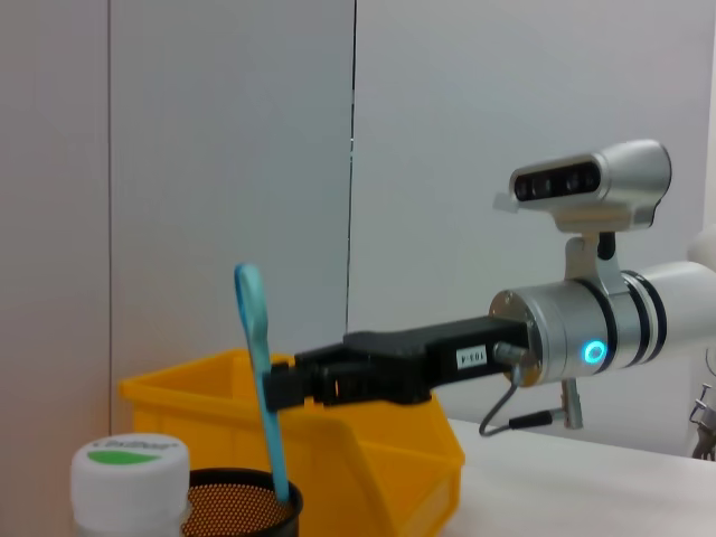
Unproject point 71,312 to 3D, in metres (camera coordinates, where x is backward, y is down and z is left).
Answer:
(-0.479, 0.029, 0.195)

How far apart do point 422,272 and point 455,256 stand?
4.7 cm

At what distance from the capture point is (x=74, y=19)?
0.468 m

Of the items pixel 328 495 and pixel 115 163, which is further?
pixel 115 163

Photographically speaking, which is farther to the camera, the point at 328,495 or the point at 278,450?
the point at 328,495

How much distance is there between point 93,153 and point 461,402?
1.743 feet

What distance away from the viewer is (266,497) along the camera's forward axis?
367mm

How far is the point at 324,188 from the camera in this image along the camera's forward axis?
805 millimetres

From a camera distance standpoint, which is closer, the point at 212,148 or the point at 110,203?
the point at 110,203

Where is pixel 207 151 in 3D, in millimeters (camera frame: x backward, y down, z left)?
(-602, -106, 126)

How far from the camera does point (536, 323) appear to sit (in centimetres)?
36.8

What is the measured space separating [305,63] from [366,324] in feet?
1.086

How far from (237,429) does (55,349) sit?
13.8 centimetres

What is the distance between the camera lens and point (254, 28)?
0.655 metres

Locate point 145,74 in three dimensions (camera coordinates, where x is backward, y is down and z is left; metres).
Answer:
(-0.530, -0.153, 0.158)

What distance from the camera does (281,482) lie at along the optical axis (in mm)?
354

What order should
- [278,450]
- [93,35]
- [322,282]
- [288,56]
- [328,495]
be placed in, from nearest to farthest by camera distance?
[278,450]
[328,495]
[93,35]
[288,56]
[322,282]

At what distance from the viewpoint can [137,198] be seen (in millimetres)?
529

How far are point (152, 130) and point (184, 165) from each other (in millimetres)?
44

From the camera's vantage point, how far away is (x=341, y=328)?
87.3 cm

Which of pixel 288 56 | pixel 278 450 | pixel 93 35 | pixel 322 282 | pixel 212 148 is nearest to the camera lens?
pixel 278 450

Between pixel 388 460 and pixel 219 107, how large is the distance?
34.0cm

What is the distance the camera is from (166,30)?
54.8cm
